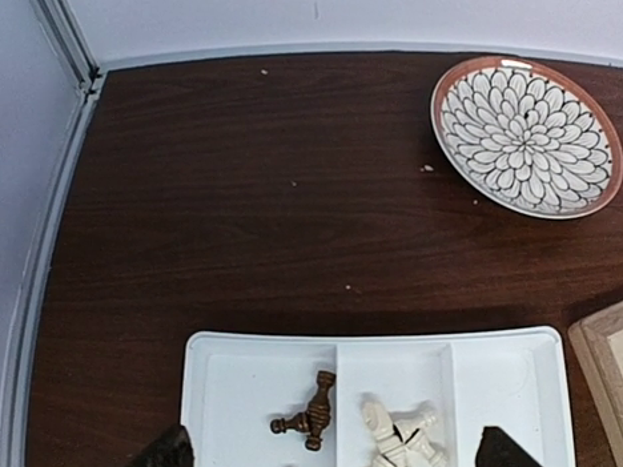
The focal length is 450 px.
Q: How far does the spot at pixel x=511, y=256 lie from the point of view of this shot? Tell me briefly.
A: The spot at pixel x=511, y=256 sits about 36.5cm away.
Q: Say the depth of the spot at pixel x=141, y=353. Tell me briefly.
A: Approximately 33.6cm.
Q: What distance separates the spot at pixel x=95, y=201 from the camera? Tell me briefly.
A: 40.7cm or so.
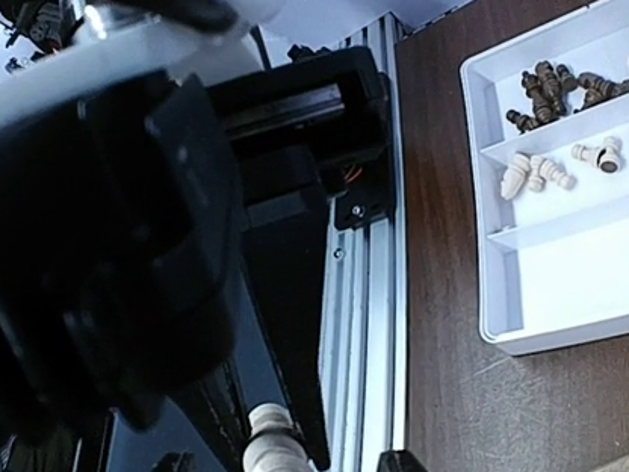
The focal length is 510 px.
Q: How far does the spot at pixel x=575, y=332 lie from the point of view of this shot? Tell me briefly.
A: The spot at pixel x=575, y=332 sits about 29.7cm away.
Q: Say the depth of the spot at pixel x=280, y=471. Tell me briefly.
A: Approximately 10.2cm.
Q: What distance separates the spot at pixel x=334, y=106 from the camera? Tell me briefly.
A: 11.3cm or so.
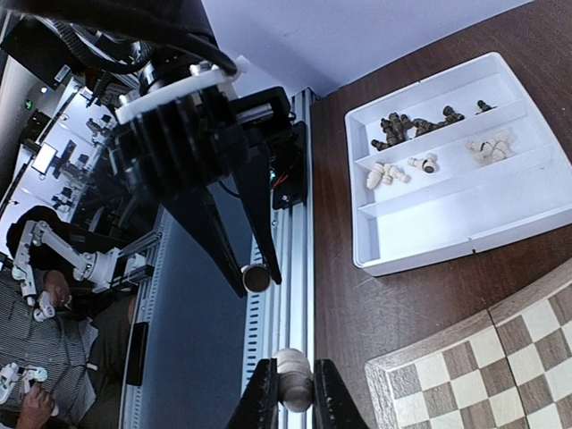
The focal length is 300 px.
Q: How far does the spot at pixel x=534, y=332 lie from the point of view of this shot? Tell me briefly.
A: The spot at pixel x=534, y=332 sits about 19.7cm away.
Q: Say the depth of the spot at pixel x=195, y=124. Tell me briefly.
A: Approximately 6.8cm.
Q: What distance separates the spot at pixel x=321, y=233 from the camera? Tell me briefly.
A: 45.2cm or so.
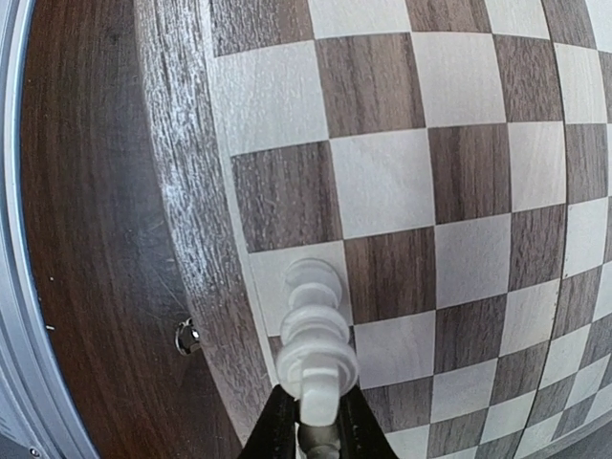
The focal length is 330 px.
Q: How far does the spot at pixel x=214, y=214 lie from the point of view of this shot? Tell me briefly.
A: The spot at pixel x=214, y=214 sits about 9.6cm away.
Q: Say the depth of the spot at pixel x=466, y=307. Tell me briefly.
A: Approximately 10.5cm.
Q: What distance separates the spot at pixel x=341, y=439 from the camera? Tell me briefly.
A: 7.0cm or so.
